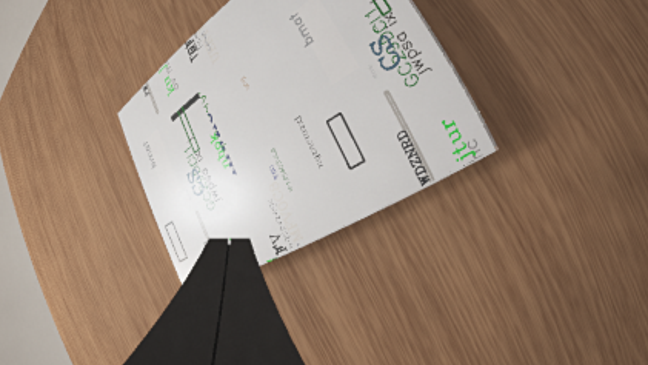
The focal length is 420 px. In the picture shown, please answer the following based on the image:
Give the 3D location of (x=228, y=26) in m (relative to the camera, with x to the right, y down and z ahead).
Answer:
(-0.054, -0.090, 0.225)

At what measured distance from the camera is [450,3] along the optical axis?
0.628 ft

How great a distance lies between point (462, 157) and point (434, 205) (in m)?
0.04

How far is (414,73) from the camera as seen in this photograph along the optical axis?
181 mm

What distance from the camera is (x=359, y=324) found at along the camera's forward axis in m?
0.23

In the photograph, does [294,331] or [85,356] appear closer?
[294,331]

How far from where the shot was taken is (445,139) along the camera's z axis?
0.585 feet

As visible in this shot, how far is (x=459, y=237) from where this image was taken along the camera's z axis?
20.3 cm

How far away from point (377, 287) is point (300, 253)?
0.05 meters

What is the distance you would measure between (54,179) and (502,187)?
1.375 ft

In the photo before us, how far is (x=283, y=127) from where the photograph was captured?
0.21 metres

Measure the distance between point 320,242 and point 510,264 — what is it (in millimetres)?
106

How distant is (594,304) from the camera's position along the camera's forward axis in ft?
0.56

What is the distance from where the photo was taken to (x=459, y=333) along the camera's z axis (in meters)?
0.21

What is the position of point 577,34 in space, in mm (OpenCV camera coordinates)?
(121, -68, 165)

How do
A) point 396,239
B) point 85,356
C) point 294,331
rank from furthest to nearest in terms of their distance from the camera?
point 85,356 → point 294,331 → point 396,239

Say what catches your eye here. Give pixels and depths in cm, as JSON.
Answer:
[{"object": "book", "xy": [300, 107], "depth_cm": 20.9}]
